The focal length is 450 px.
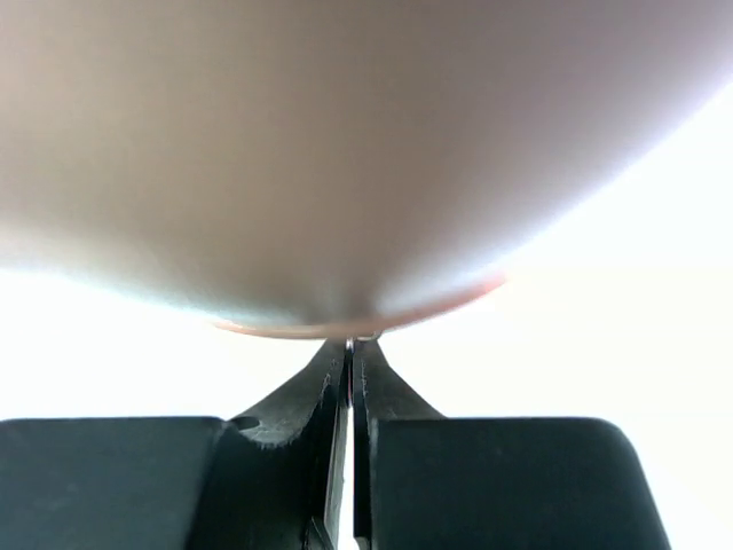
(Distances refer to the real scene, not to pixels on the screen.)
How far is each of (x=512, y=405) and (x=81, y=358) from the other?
9.85 inches

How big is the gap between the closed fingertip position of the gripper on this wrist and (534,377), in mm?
108

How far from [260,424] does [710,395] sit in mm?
208

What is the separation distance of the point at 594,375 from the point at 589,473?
199mm

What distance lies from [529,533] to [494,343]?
0.196 meters

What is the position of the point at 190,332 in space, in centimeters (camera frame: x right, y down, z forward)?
(-10.1, 3.1, 25.6)

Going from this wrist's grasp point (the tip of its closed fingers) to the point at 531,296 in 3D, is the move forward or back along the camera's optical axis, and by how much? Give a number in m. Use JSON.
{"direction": "forward", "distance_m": 0.065}

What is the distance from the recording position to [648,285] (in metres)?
0.201

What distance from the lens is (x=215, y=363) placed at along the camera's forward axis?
252 millimetres

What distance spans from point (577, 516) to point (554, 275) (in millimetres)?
198

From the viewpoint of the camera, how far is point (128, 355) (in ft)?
0.870

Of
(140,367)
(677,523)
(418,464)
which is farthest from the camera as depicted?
(140,367)

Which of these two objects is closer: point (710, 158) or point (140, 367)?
point (710, 158)

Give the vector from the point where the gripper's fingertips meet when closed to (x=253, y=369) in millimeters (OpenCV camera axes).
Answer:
(-57, 30, 97)

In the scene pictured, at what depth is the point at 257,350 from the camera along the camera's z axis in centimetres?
24.7

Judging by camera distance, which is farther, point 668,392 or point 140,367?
point 140,367

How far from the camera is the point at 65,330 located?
277 millimetres

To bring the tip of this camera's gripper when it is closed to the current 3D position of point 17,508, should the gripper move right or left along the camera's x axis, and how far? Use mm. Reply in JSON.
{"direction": "left", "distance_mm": 18}

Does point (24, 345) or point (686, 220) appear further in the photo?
point (24, 345)

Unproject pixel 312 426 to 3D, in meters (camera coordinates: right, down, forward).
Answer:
(-0.009, 0.024, 0.072)

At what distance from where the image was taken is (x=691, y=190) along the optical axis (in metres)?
0.198

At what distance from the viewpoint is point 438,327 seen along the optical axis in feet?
0.735

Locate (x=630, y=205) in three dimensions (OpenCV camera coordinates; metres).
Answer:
(0.119, -0.033, 0.205)

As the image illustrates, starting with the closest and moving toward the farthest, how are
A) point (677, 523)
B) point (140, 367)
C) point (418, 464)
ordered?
point (418, 464) → point (677, 523) → point (140, 367)

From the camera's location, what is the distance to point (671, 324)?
0.652 feet

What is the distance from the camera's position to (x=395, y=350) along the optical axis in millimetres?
228
